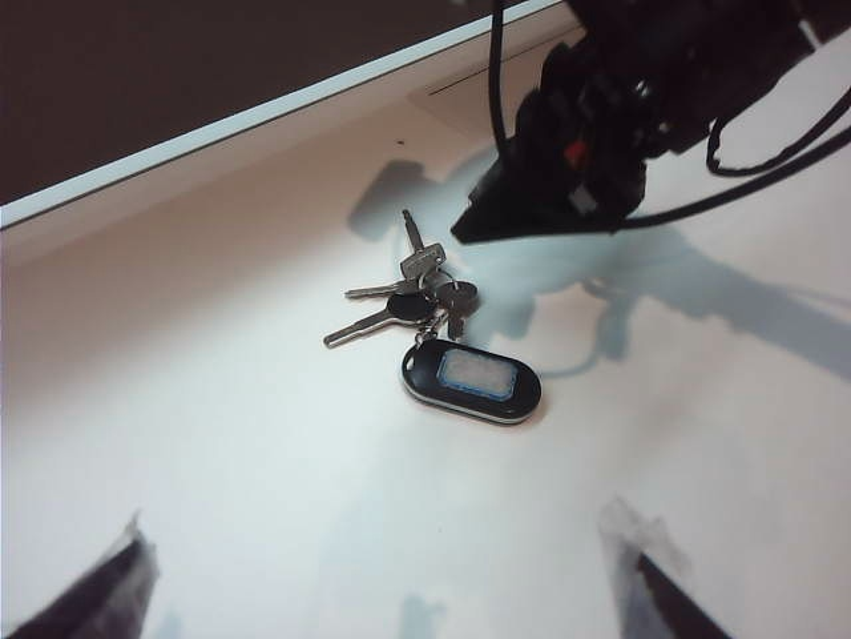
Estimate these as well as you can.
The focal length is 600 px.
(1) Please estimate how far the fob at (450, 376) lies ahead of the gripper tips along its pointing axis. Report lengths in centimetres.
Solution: about 17.9 centimetres
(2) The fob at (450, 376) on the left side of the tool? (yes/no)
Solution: no
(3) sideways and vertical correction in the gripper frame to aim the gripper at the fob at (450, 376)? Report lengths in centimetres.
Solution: 1.4 centimetres right, 8.6 centimetres down
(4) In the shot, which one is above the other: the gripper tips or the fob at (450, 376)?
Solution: the fob at (450, 376)
